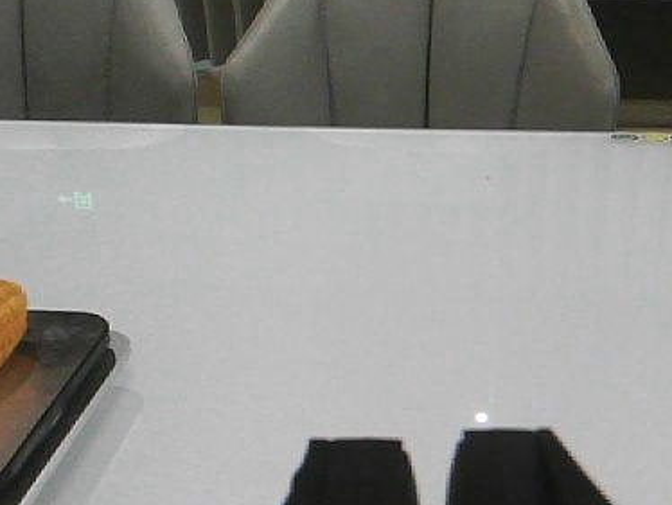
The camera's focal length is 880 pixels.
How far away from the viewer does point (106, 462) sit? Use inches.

16.5 in

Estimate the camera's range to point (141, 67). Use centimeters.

110.5 cm

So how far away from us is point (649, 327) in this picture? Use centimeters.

51.0 cm

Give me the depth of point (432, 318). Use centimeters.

52.9 cm

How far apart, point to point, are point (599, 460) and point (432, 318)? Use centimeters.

15.1 cm

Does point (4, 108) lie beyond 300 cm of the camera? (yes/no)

no

